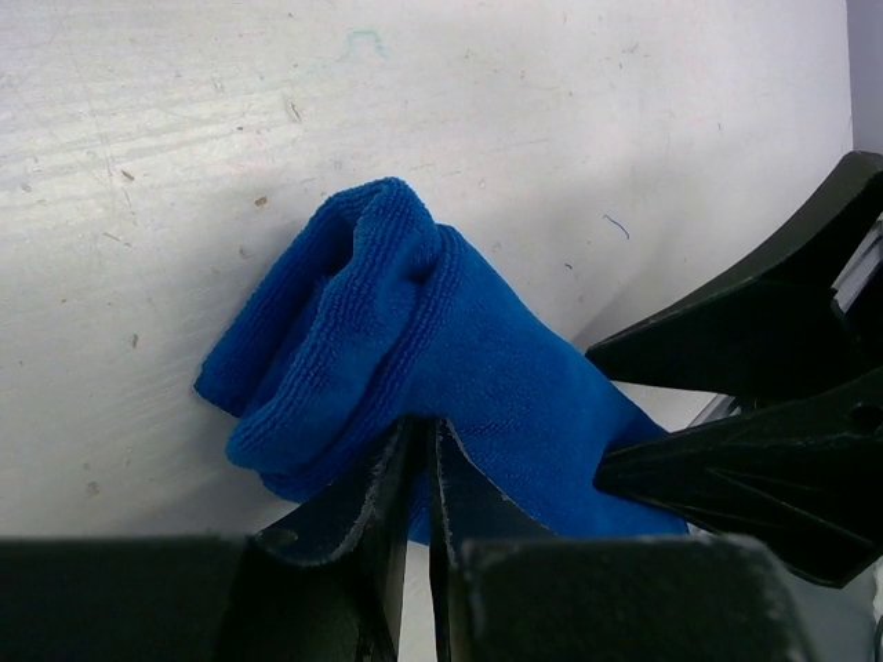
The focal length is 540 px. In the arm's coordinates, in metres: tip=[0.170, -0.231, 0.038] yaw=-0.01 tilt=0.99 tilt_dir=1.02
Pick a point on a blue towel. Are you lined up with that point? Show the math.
Blue towel: pixel (381, 320)
Spot straight below the gripper: (358, 406)
Gap right in the image ≈ -0.021 m, after correcting for the viewing angle (in raw pixels, the point is right of the landing spot)
Gap up in the image ≈ 0.029 m
Image right, in the arm's axes = (cos(yaw), sin(yaw)) = (cos(-0.01), sin(-0.01)) = (1.000, -0.010)
Image up, in the arm's axes = (-sin(yaw), cos(yaw)) = (0.010, 1.000)
Move = gap right × image right + gap up × image up = -0.021 × (1.000, -0.010) + 0.029 × (0.010, 1.000) = (-0.021, 0.029) m
New position = tip + move = (0.170, -0.231) + (-0.021, 0.029) = (0.149, -0.202) m
Distance to move = √((-0.021)² + 0.029²) = 0.036 m
Lined up (within 0.02 m)? 0.036 ≥ 0.02, so no
